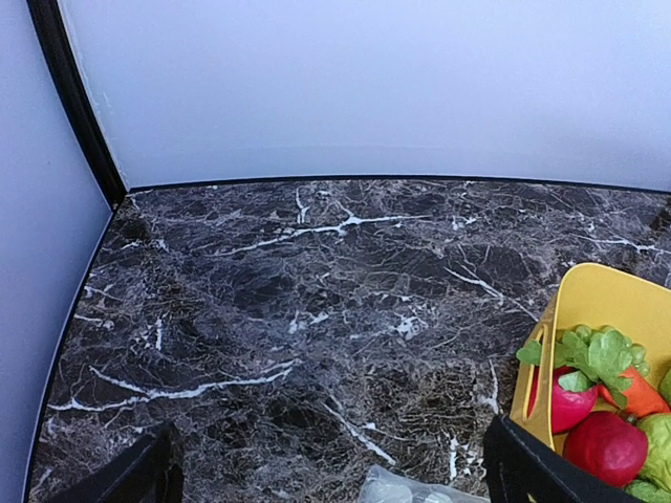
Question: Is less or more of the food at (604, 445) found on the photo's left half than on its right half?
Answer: less

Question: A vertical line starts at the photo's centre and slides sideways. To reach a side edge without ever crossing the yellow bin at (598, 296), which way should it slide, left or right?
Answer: left

